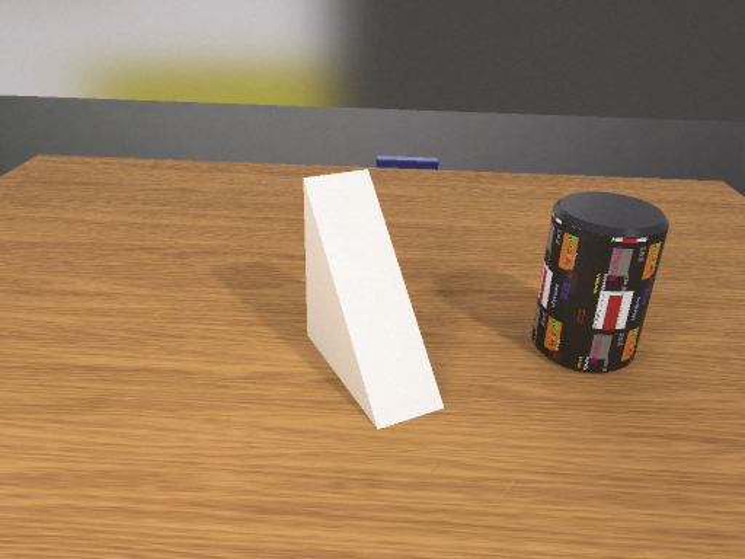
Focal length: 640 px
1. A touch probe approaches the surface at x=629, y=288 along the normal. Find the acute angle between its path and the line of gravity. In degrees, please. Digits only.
90
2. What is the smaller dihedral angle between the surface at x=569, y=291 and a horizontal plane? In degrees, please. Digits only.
90
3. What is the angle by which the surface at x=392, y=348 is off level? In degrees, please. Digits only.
47
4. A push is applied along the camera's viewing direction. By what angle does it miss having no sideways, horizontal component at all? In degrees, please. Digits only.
62
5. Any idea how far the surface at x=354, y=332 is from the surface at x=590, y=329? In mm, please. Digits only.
159
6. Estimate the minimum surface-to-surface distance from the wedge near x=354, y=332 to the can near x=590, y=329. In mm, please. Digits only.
94
